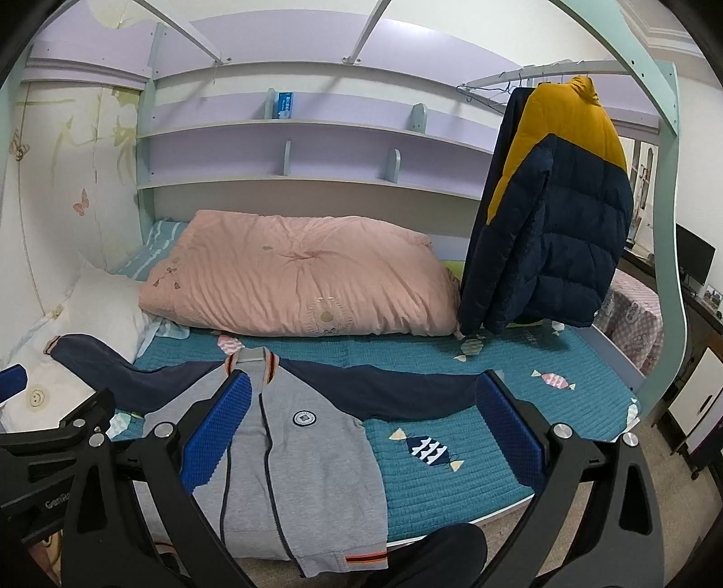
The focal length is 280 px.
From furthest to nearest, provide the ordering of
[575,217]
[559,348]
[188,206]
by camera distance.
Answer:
[188,206] → [559,348] → [575,217]

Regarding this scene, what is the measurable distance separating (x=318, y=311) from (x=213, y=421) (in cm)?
64.0

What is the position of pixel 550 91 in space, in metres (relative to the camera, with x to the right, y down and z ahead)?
(0.453, -0.486, 0.408)

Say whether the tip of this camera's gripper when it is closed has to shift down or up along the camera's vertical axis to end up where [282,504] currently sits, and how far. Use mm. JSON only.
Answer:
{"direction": "down", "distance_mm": 318}

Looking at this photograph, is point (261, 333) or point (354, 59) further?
point (354, 59)

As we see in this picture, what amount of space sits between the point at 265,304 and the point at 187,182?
2.322 ft

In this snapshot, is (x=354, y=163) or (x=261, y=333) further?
(x=354, y=163)

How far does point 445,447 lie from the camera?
502mm

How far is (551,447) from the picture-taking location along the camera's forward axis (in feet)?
0.195

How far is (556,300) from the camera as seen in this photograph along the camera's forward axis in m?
0.682

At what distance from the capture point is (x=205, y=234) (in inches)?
31.16

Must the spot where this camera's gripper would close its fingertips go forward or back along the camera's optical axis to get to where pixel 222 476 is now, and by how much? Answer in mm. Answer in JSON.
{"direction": "forward", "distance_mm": 248}

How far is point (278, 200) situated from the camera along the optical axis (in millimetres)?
1113

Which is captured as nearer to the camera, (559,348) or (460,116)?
(559,348)

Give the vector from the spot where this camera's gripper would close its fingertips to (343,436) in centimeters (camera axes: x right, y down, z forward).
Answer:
(-3.6, 24.7, 37.5)

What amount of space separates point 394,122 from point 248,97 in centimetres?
65.4

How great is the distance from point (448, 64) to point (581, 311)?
3.923ft

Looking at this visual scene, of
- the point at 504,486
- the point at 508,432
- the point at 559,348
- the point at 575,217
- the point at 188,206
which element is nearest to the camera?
the point at 508,432

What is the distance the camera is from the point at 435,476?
0.441 m

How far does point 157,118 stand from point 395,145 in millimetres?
1125

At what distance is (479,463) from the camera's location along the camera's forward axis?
1.512 feet

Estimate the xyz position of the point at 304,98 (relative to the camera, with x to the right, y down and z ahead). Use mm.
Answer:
(-238, -827, 942)

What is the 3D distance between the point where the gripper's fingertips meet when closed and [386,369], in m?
0.603

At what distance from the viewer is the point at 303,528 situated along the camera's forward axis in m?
0.325

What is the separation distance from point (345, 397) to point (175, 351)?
48.7 cm

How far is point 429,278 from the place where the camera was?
0.779m

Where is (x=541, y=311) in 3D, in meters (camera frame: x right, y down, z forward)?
(0.552, 0.052, 0.719)
